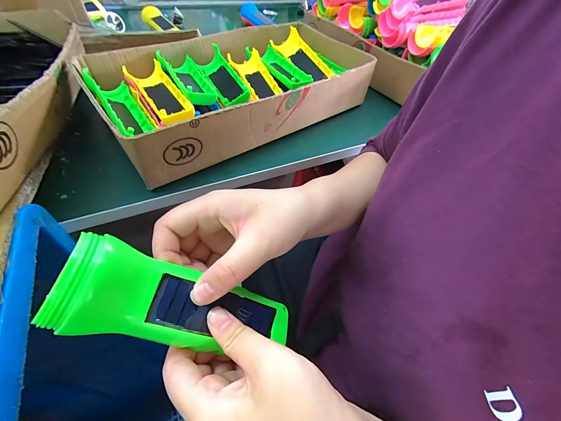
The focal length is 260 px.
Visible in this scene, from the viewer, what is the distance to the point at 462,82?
0.581 ft

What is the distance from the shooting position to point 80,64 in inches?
14.01

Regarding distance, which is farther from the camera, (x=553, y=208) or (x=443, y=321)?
(x=443, y=321)

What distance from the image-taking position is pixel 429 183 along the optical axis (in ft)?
0.628

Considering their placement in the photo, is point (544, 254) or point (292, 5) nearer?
point (544, 254)

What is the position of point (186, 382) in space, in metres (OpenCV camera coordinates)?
(-0.053, 0.097, 0.144)

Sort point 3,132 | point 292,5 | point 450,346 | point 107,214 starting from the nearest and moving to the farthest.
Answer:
point 450,346 → point 3,132 → point 107,214 → point 292,5

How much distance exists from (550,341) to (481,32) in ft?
0.590

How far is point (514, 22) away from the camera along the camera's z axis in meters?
0.152

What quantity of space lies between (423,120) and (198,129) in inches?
8.94

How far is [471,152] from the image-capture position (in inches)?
6.68

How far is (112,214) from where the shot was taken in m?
0.298

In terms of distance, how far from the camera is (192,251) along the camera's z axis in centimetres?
19.8

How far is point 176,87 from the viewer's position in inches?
13.59

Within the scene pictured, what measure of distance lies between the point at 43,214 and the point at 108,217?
5.7cm

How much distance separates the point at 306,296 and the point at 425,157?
0.768ft

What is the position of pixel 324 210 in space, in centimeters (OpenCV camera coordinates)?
(3.6, 0.0, 21.2)

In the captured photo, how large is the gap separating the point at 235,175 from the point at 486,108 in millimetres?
263

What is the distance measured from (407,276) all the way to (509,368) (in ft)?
0.254

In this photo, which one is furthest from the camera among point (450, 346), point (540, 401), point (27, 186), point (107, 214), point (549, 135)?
point (107, 214)

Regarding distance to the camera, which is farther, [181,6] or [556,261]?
[181,6]

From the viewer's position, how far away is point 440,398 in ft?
0.500

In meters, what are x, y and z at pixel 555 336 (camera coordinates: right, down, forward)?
(0.126, 0.058, 0.117)
